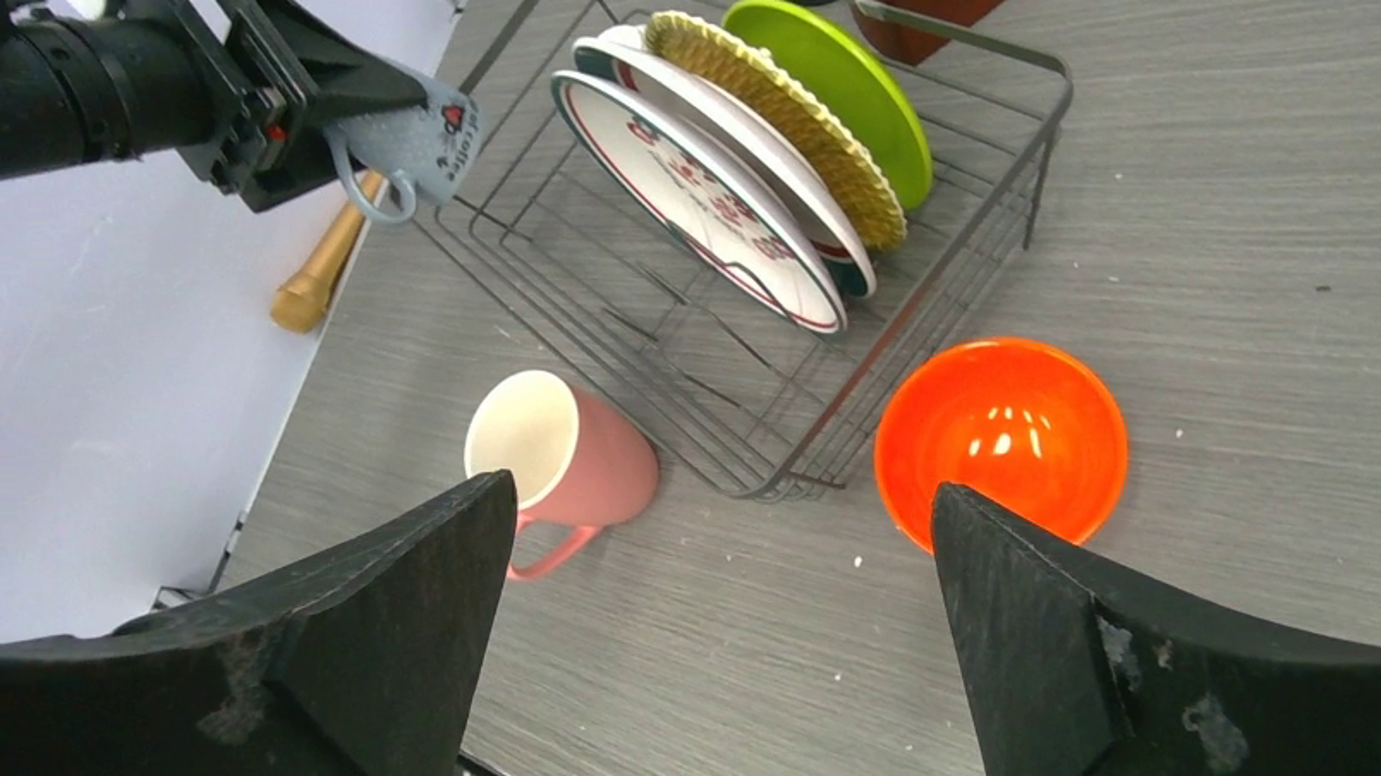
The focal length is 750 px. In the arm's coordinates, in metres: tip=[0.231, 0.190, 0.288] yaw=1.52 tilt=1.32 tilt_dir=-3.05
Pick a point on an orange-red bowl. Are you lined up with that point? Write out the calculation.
Orange-red bowl: at (1003, 419)
Spot straight below the gripper: (983, 638)
Offset right in the picture ≈ 0.029 m
Offset up in the picture ≈ 0.099 m
Picture right, in the arm's axes = (cos(yaw), sin(yaw)) = (cos(1.52), sin(1.52)) = (0.051, 0.999)
Picture up, in the arm's axes = (-sin(yaw), cos(yaw)) = (-0.999, 0.051)
Move = offset right * picture right + offset up * picture up = 0.029 * (0.051, 0.999) + 0.099 * (-0.999, 0.051) = (-0.097, 0.034) m
New position = tip + move = (0.231, 0.190) + (-0.097, 0.034) = (0.134, 0.224) m
Length of the move = sqrt((-0.097)^2 + 0.034^2) = 0.103 m
Lined up (within 0.02 m)? 0.103 >= 0.02, so no
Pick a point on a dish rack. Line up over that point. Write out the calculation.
Dish rack: at (756, 395)
Spot straight below the gripper: (983, 638)
Offset right in the picture ≈ -0.121 m
Offset up in the picture ≈ 0.155 m
Picture right, in the arm's axes = (cos(yaw), sin(yaw)) = (cos(1.52), sin(1.52)) = (0.051, 0.999)
Picture up, in the arm's axes = (-sin(yaw), cos(yaw)) = (-0.999, 0.051)
Move = offset right * picture right + offset up * picture up = -0.121 * (0.051, 0.999) + 0.155 * (-0.999, 0.051) = (-0.161, -0.113) m
New position = tip + move = (0.231, 0.190) + (-0.161, -0.113) = (0.070, 0.077) m
Length of the move = sqrt((-0.161)^2 + (-0.113)^2) = 0.197 m
Lined up before the move (within 0.02 m)? 0.197 >= 0.02, so no
